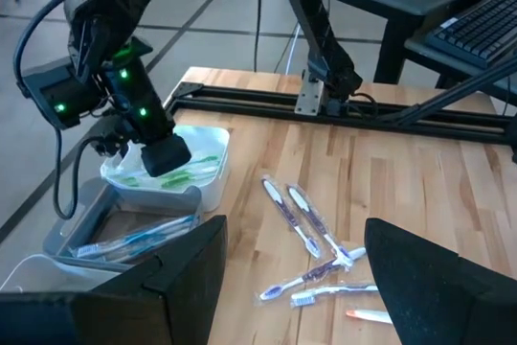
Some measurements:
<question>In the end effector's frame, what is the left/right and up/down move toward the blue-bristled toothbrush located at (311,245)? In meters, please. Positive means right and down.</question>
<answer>[0.055, 0.212]</answer>
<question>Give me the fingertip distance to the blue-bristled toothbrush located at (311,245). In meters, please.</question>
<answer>0.387</answer>
